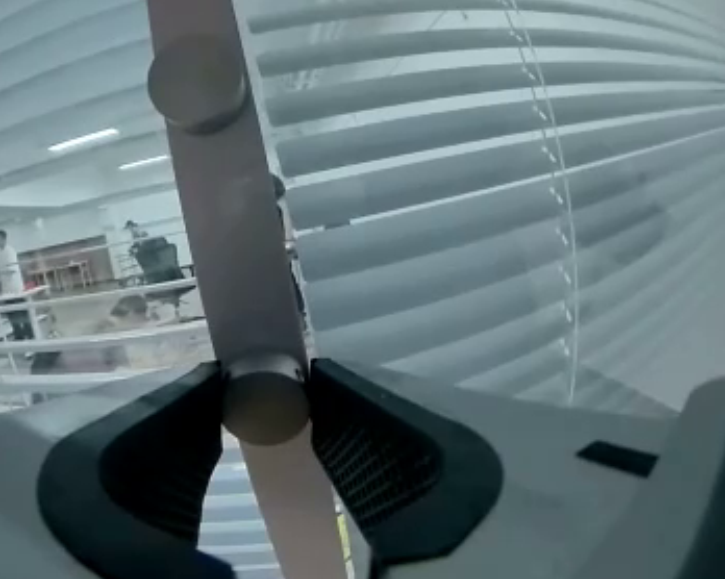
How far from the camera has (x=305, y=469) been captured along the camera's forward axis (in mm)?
115

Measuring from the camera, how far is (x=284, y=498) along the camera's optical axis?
11.7 centimetres

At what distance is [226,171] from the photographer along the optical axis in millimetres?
84

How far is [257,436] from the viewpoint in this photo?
0.307 feet

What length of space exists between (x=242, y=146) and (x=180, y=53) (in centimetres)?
3.6

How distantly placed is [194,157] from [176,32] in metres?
0.045

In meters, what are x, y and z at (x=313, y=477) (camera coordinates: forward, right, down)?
(0.117, -0.015, 0.073)

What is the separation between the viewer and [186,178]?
80 millimetres

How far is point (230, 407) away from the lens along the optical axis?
0.296 ft

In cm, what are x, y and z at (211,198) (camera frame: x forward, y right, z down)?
(8.5, -4.5, -2.7)

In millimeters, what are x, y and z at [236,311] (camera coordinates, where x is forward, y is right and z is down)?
(96, -39, 8)

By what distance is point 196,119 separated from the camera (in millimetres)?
73

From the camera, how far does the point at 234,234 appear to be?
0.297 ft

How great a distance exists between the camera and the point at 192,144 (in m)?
0.078
